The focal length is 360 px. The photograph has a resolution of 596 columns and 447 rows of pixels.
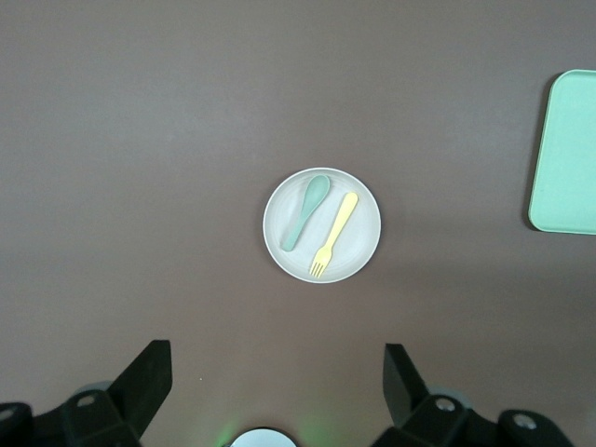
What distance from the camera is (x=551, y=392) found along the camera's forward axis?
0.681 metres

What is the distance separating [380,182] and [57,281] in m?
0.613

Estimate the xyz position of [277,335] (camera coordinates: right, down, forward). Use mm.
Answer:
(-43, 202, 672)

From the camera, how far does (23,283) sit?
0.661 m

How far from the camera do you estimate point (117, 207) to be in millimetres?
635

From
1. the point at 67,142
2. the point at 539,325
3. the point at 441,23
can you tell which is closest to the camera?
the point at 441,23

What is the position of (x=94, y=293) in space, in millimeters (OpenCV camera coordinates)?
(-381, 123, 662)

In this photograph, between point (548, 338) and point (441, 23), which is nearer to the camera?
point (441, 23)

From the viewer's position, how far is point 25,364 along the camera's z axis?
688mm

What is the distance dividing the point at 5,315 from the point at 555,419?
106.4cm

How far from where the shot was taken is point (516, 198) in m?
0.623

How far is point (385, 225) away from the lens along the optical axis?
0.636m

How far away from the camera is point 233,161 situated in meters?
0.620

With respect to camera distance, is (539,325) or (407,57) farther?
(539,325)

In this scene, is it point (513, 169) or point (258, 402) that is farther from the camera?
point (258, 402)

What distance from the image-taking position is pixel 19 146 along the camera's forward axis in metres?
0.619

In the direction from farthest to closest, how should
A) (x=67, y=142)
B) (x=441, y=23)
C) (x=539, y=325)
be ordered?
(x=539, y=325) > (x=67, y=142) > (x=441, y=23)

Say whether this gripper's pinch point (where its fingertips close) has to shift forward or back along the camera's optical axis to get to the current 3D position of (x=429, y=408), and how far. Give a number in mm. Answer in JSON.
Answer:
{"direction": "back", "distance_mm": 58}

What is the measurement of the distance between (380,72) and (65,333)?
74.0cm

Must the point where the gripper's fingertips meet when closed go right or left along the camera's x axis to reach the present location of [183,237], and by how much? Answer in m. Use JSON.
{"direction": "left", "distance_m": 0.198}

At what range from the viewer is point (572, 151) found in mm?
595

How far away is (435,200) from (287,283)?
11.79 inches

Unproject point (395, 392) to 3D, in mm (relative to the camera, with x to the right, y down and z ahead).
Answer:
(35, 60, 132)

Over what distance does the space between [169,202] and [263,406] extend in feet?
1.399

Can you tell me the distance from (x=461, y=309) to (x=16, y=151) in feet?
2.748

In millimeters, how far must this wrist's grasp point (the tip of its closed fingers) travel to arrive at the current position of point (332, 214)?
477

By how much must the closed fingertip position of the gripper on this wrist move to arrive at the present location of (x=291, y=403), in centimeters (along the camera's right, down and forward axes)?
(-0.7, 27.8, 53.0)
